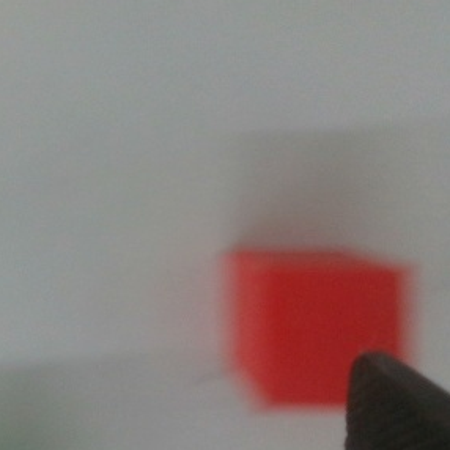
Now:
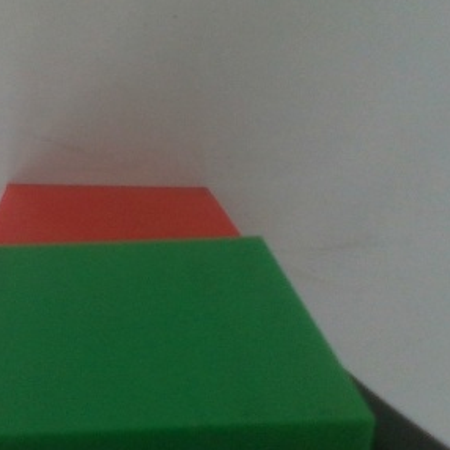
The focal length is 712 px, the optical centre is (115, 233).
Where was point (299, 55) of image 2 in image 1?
[381, 171]
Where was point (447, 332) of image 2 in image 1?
out of view
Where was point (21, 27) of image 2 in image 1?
[218, 158]
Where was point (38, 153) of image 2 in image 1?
[226, 231]
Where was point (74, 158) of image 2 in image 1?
[248, 234]
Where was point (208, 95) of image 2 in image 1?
[328, 195]
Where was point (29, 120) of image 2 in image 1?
[221, 211]
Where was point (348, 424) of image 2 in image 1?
on the gripper
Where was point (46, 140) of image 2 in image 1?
[231, 224]
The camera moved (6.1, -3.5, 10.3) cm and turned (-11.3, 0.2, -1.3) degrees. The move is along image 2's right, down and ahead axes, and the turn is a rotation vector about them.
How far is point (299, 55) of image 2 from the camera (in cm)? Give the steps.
Same point in image 1: (381, 171)
Lens distortion: small
Without the rotation = (381, 171) rotated by (11.3, -0.2, 1.3) degrees = (391, 32)
Shift in x = 391 - 299 = 92 px
Pixels from centre = 391 - 115 = 276 px
Depth = (focal length * move right - pixels from centre * move ahead) / shift = (712 * 6.1 - 276 * 10.3) / 92 = (4343.2 - 2842.8) / 92 = 1500.4 / 92 = 16.3 cm
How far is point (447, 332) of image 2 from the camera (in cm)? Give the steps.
Same point in image 1: out of view, so can't triangulate
Depth ~ 18.9 cm
